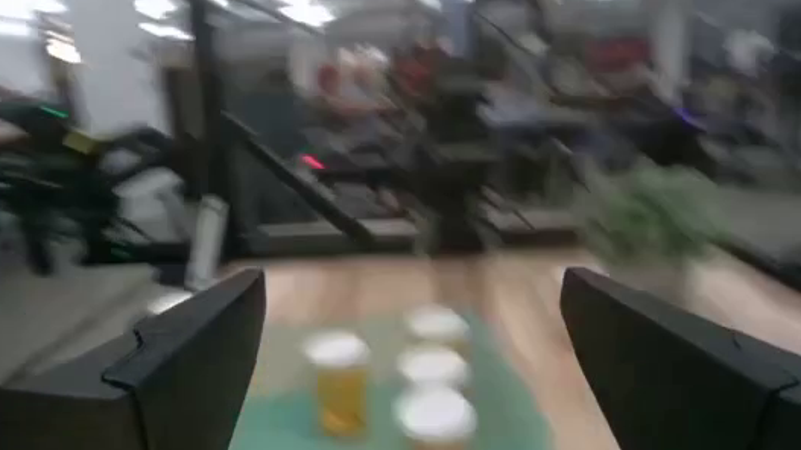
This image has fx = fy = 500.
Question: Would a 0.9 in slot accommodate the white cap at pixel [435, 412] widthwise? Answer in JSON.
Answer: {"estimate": false}

